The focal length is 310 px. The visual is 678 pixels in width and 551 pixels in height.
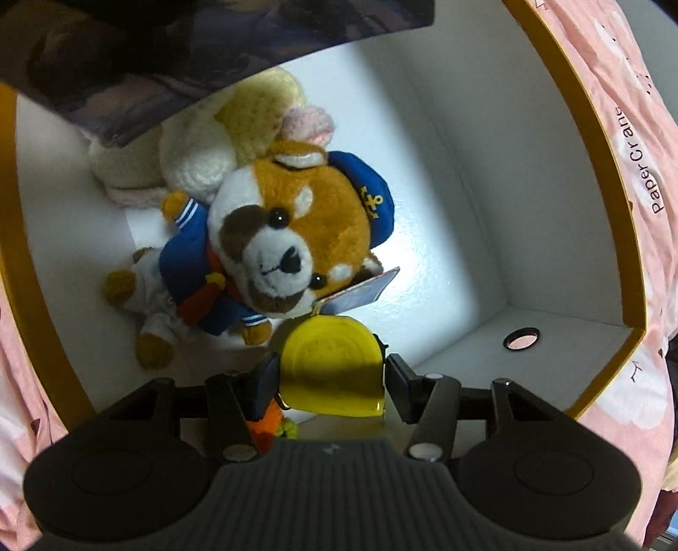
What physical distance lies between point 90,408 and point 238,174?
98 mm

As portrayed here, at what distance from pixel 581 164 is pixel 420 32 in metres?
0.127

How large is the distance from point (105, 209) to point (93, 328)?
0.073 m

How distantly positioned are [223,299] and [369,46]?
0.194 metres

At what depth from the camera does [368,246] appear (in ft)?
0.419

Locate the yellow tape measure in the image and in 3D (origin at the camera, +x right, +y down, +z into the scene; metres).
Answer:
(334, 364), at (0.000, 0.034, 0.132)

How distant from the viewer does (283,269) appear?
0.110 metres

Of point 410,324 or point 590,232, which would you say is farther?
point 410,324

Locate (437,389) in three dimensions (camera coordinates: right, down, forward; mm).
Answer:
(32, 32, 90)

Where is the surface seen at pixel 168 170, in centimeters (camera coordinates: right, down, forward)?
(-6.8, -4.7, 11.2)

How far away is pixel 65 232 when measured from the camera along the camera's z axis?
92 millimetres

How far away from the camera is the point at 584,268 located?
0.123m

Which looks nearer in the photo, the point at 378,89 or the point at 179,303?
the point at 179,303

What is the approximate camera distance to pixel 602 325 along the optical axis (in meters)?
0.114

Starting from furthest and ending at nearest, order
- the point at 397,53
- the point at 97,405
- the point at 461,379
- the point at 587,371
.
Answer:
the point at 397,53 > the point at 461,379 > the point at 587,371 > the point at 97,405

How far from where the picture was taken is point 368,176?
12.0 centimetres

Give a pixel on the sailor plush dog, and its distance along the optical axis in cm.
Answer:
[270, 237], 10.7 cm

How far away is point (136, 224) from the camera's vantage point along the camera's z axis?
0.153m

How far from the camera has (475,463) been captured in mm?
51
